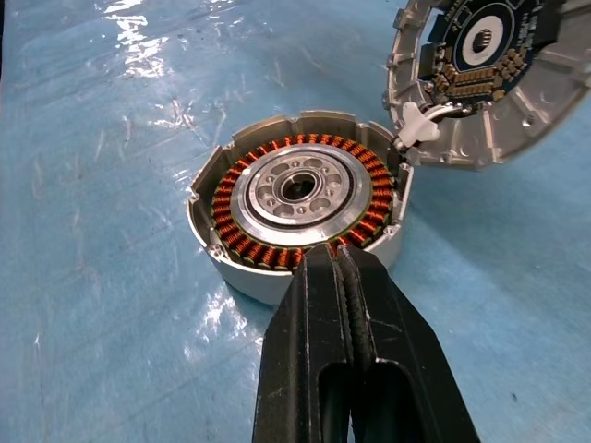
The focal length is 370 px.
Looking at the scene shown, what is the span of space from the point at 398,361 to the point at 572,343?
4.48 inches

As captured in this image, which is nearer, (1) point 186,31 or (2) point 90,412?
(2) point 90,412

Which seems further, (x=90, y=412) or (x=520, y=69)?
(x=90, y=412)

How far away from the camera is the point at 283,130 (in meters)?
0.185

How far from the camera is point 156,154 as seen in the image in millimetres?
233

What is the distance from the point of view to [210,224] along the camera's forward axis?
15.8 centimetres

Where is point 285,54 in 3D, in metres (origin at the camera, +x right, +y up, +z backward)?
(-0.005, 0.135, -0.293)

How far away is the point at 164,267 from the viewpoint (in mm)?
179

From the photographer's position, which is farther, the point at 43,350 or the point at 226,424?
the point at 43,350

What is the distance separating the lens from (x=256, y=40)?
318 millimetres

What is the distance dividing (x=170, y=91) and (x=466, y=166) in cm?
23.5

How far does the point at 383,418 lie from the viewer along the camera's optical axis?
0.062m

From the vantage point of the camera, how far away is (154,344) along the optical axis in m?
0.156

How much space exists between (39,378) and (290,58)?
0.260 meters

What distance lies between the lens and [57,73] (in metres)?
0.334

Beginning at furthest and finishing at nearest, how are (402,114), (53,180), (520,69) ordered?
(53,180)
(402,114)
(520,69)

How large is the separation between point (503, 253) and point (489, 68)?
0.078 meters

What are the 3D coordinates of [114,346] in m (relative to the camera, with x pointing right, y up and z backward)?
(-0.077, -0.054, -0.158)

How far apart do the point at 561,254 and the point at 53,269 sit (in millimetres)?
242

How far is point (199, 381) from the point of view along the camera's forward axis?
0.145 meters

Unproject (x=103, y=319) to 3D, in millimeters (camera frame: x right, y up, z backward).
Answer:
(-86, -45, -166)

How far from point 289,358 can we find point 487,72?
0.382 ft

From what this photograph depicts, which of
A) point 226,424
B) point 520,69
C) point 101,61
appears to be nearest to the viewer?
point 520,69
